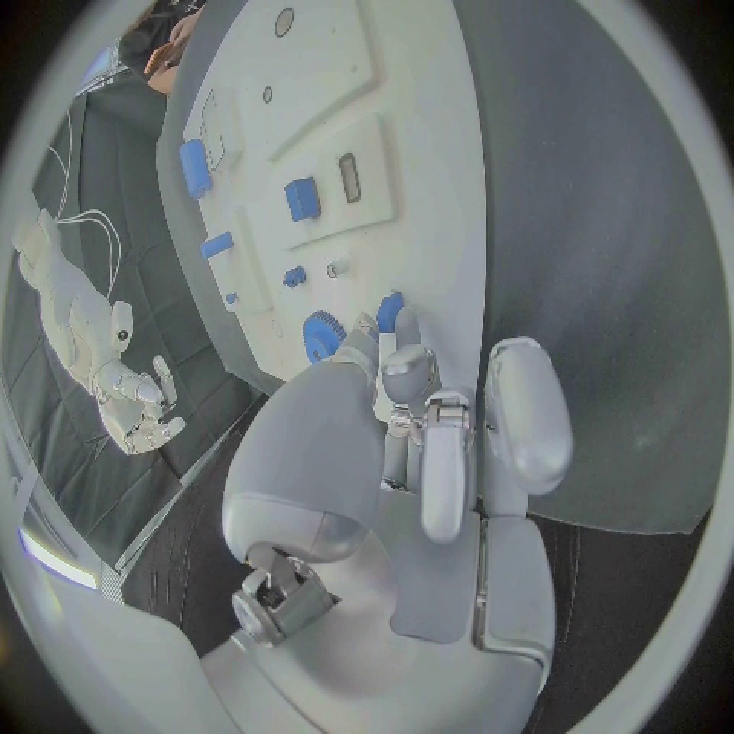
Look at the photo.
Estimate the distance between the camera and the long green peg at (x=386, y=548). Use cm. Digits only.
long green peg not found
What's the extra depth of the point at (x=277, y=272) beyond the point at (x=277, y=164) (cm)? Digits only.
7.1
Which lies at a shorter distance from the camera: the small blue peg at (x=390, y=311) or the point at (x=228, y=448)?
small blue peg at (x=390, y=311)
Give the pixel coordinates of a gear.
(x=321, y=335)
